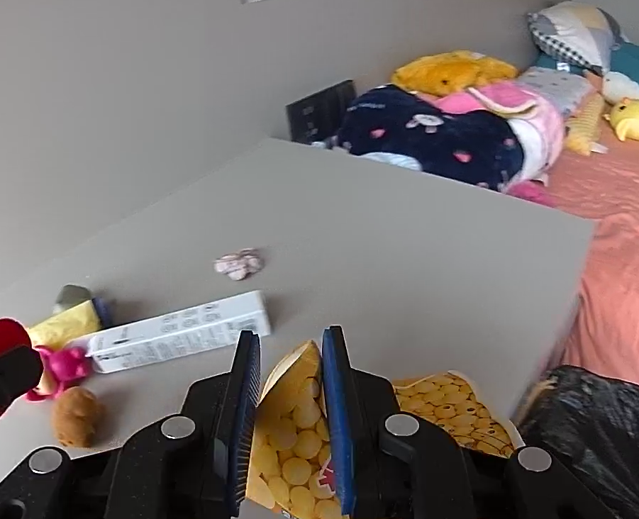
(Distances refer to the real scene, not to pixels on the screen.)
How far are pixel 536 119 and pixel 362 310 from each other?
0.729 meters

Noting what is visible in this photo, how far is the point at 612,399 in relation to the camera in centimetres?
31.9

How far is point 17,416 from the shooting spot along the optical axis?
0.271m

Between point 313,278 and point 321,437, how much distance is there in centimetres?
27.6

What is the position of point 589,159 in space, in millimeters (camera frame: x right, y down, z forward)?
(755, -265, 1018)

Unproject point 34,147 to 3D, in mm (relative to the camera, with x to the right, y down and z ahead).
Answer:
(-321, -123, 403)

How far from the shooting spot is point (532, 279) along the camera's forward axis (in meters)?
0.334

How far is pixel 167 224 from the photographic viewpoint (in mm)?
487

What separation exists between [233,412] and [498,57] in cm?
150.1

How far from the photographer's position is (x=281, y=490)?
0.095m

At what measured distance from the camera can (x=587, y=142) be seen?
1.066m

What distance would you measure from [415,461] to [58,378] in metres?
0.308

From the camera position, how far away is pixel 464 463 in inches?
2.61

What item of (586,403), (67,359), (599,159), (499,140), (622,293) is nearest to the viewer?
(67,359)

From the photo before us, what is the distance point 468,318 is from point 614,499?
0.308 m

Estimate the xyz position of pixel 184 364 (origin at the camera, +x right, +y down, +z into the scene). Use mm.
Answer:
(-101, 80, 312)

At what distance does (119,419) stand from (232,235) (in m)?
0.231

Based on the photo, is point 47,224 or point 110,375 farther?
point 47,224

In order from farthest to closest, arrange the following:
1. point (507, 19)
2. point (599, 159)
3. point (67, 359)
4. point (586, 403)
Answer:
point (507, 19)
point (599, 159)
point (586, 403)
point (67, 359)

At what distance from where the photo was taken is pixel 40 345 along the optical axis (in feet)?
0.948

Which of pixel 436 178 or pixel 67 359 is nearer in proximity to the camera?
pixel 67 359

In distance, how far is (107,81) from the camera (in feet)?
1.445

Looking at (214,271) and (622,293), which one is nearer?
(214,271)
